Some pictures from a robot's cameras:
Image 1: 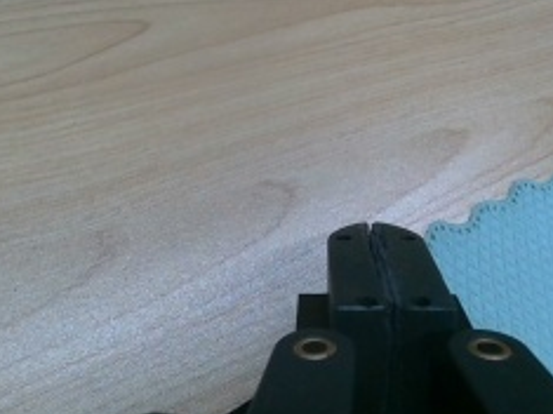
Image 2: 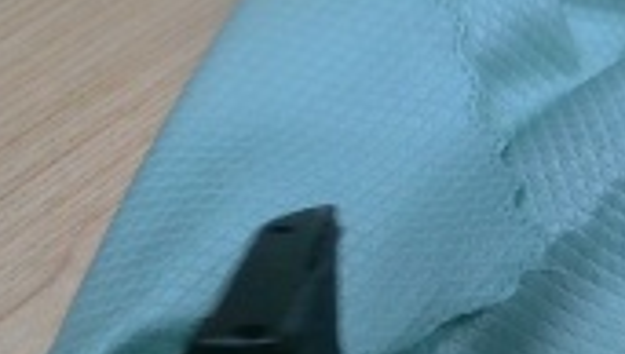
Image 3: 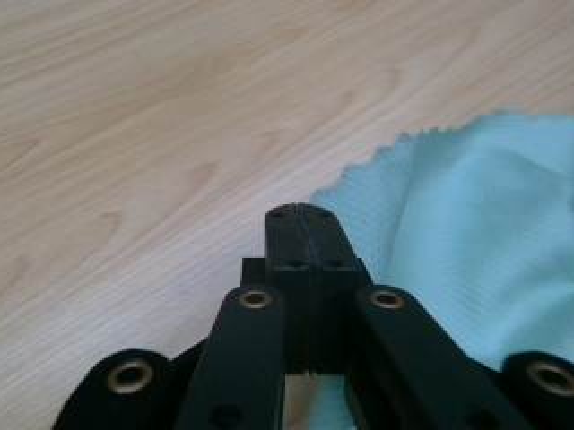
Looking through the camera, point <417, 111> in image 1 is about 13.9cm away.
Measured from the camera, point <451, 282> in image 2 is 12.7cm away.
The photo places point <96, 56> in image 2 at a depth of 17.4cm.
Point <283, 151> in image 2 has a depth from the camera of 14.7cm.
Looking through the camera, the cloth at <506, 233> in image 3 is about 17.3cm away.
